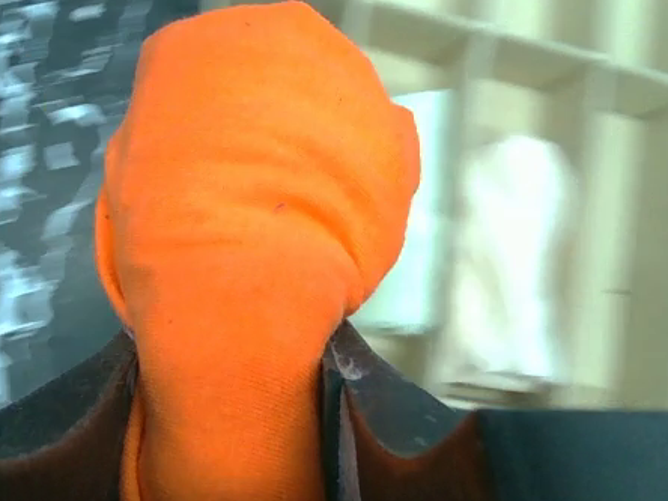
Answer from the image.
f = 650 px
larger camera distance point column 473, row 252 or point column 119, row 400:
Point column 473, row 252.
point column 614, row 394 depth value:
0.341 meters.
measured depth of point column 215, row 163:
0.117 meters.
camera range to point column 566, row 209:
0.299 meters.
